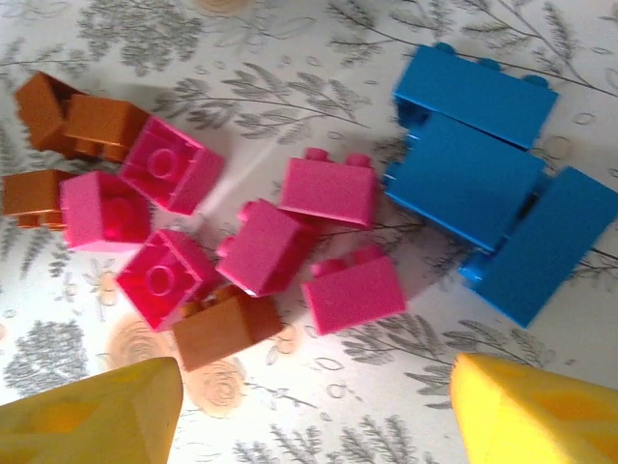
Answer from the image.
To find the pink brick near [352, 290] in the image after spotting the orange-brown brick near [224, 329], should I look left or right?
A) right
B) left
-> A)
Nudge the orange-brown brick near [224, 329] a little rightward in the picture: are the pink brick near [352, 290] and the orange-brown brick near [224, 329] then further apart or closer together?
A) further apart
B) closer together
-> B)
